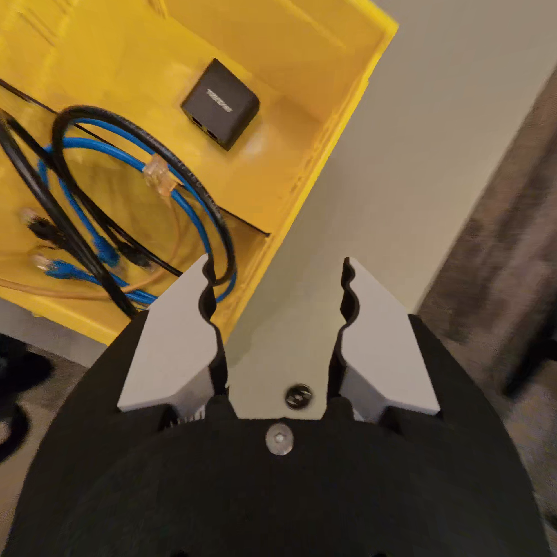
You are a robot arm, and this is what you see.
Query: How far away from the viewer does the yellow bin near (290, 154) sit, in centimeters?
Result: 23.8 cm
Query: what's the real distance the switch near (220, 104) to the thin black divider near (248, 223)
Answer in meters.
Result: 0.105 m
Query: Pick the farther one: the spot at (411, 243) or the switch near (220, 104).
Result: the spot at (411, 243)
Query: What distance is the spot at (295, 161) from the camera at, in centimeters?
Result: 23.9 cm
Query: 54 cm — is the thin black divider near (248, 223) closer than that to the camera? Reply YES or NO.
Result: YES
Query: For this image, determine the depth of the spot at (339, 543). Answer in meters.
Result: 0.037 m
